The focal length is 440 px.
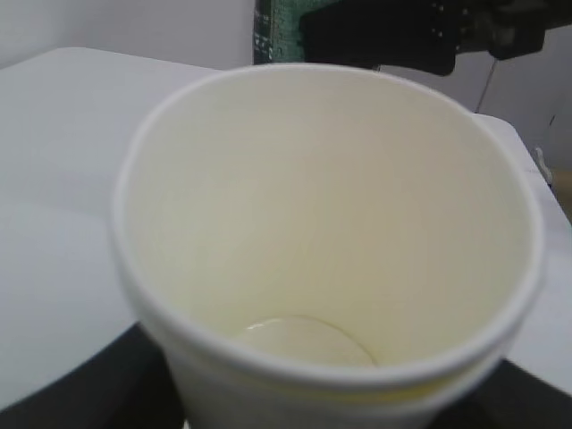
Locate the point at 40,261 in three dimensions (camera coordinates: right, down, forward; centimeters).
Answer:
(-13.1, 3.3, 23.7)

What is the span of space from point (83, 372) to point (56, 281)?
0.178 metres

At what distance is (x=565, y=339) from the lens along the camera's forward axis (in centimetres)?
24.7

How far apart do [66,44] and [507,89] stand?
1.240 metres

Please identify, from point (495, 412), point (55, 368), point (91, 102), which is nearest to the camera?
point (495, 412)

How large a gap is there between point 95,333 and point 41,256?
0.065 m

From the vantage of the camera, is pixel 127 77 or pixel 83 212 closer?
pixel 83 212

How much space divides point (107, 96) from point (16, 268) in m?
0.245

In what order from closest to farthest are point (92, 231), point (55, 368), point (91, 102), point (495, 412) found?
1. point (495, 412)
2. point (55, 368)
3. point (92, 231)
4. point (91, 102)

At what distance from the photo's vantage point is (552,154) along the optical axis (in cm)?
147.8

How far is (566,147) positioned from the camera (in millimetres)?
1461

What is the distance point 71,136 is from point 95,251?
14.7cm

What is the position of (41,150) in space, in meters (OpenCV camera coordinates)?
(-0.182, -0.037, 0.331)

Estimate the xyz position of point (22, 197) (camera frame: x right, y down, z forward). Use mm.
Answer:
(-166, -2, 280)

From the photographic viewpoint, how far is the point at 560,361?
0.233 metres

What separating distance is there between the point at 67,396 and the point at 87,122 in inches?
13.99

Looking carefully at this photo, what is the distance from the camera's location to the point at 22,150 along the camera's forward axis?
1.070 feet

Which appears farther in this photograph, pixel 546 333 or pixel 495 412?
pixel 546 333

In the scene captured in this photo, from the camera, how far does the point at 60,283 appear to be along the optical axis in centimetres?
22.6

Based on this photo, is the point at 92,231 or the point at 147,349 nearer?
the point at 147,349

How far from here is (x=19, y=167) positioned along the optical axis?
0.307 m

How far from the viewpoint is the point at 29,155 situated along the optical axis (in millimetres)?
322

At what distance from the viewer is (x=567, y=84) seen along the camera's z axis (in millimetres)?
1328
